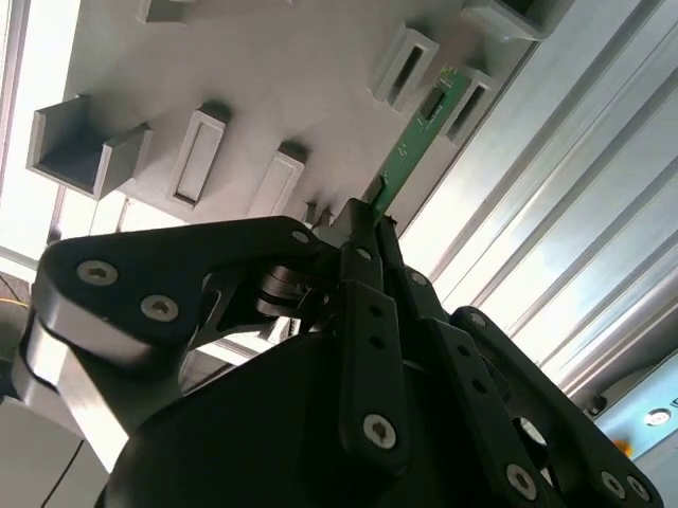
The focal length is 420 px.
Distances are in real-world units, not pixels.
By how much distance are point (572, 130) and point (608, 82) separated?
2.9cm

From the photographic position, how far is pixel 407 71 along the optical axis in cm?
19.8

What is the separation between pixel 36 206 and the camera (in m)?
0.271

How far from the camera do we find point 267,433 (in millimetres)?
65

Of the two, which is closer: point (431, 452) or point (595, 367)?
point (431, 452)

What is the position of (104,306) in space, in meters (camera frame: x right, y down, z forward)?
(-0.039, 0.009, 0.070)

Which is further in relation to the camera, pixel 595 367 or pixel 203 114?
pixel 595 367

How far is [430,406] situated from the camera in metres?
0.085

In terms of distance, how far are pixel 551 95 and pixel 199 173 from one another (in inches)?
7.83

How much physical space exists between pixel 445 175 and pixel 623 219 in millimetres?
118

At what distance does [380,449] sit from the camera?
0.062m

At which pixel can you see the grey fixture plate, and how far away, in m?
(265, 64), 0.216 m

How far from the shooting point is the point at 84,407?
0.233 ft

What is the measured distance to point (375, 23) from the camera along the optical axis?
20.6cm

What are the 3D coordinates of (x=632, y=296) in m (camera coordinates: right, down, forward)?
(0.206, 0.032, 0.289)

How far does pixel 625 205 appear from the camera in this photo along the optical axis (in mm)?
256

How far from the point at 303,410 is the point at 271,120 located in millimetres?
189

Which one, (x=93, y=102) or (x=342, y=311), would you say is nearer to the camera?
(x=342, y=311)
